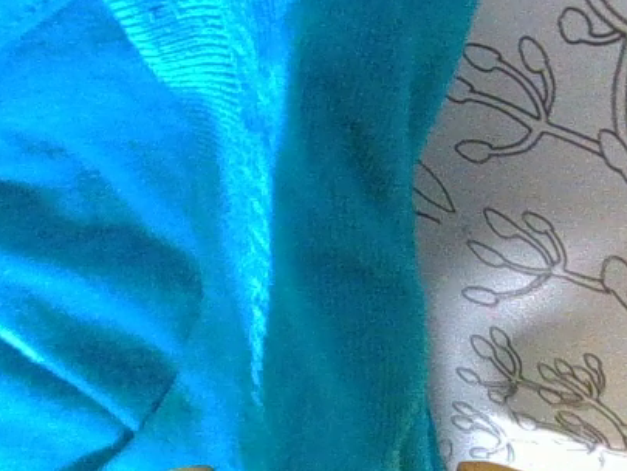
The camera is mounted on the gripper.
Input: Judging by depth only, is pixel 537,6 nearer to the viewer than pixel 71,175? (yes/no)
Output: yes
